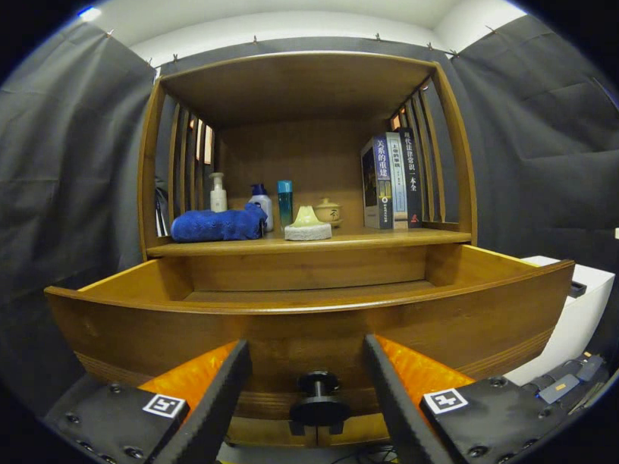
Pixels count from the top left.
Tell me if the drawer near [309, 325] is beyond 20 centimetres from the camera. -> No
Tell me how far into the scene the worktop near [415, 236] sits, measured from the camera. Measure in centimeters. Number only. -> 37.2
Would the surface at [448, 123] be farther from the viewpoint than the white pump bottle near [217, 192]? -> No
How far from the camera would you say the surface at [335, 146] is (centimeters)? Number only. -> 70.3
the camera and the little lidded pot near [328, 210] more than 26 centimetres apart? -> Yes
